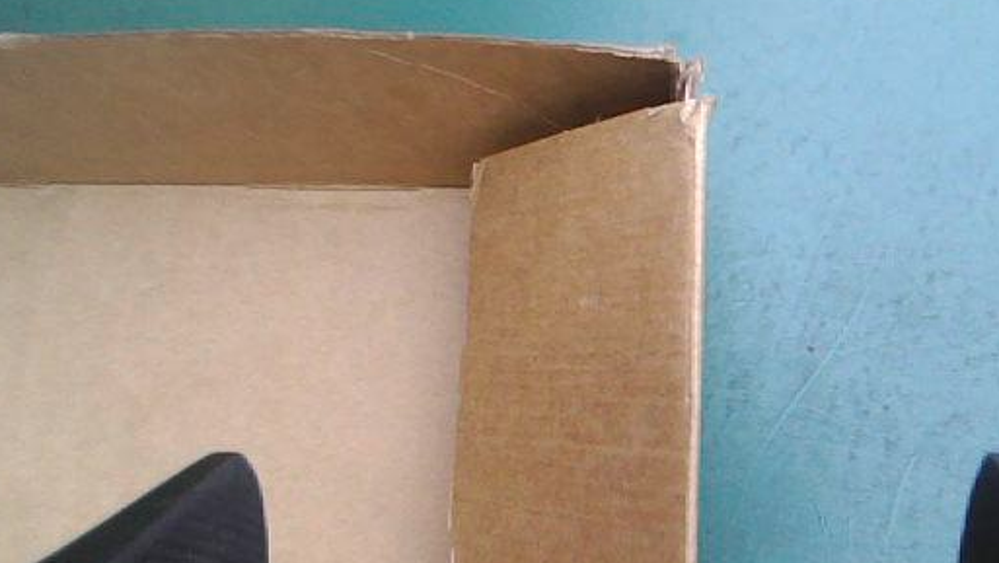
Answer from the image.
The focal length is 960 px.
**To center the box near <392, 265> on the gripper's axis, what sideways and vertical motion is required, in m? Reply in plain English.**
The alignment correction needed for the box near <392, 265> in the tool frame is 0.077 m to the left and 0.049 m down.

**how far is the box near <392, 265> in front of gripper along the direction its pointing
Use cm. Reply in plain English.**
The along-axis distance from the fingertips to the box near <392, 265> works out to 22.2 cm.

